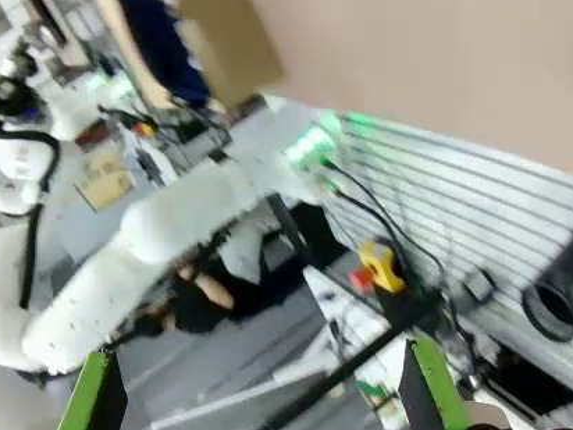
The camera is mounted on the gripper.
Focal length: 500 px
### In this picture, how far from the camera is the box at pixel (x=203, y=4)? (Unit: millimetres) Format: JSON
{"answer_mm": 491}

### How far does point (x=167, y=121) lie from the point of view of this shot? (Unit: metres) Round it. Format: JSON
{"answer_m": 2.39}

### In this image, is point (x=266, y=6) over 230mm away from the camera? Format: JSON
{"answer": true}

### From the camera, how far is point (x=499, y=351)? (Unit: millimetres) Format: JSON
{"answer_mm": 805}

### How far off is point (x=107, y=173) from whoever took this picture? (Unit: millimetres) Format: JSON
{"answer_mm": 3043}

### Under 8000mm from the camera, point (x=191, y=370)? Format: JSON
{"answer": true}

